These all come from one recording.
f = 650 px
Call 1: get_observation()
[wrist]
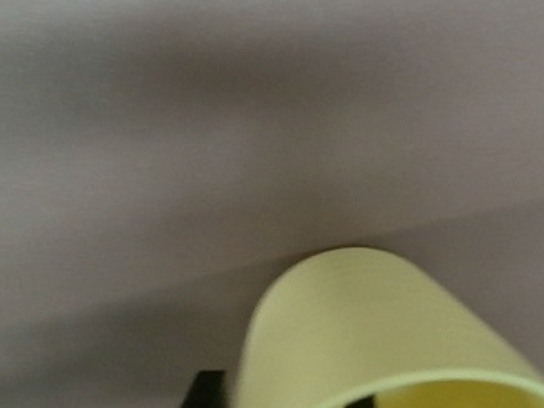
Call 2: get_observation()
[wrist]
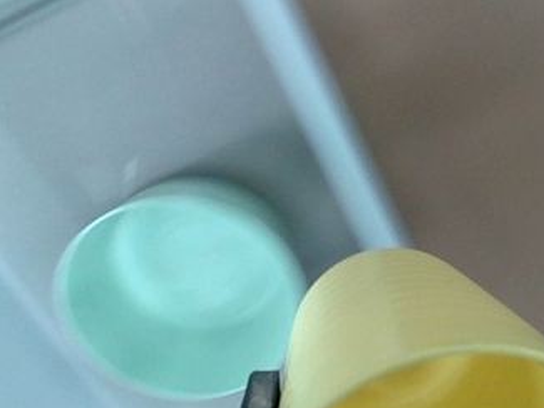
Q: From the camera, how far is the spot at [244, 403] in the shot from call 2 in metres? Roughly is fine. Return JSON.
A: {"estimate_m": 0.15}
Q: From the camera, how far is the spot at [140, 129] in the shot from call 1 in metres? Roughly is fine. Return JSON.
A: {"estimate_m": 0.17}
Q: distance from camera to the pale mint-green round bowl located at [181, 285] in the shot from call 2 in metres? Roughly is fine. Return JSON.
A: {"estimate_m": 0.38}
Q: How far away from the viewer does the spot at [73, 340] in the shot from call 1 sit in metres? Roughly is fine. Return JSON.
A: {"estimate_m": 0.19}
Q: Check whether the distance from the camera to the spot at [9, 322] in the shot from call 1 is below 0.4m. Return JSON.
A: {"estimate": true}
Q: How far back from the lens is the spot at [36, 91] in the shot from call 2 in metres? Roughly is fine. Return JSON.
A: {"estimate_m": 0.33}
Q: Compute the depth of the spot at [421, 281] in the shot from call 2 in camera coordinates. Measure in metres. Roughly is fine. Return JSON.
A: {"estimate_m": 0.16}
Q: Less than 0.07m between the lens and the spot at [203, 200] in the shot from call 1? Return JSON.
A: {"estimate": false}
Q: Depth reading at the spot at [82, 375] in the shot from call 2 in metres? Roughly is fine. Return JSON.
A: {"estimate_m": 0.42}
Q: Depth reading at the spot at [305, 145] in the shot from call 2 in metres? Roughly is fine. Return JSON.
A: {"estimate_m": 0.33}
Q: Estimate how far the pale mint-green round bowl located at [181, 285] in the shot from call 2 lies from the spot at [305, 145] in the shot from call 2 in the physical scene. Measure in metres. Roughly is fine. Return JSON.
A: {"estimate_m": 0.11}
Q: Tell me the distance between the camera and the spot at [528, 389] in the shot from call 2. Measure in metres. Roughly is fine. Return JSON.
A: {"estimate_m": 0.18}
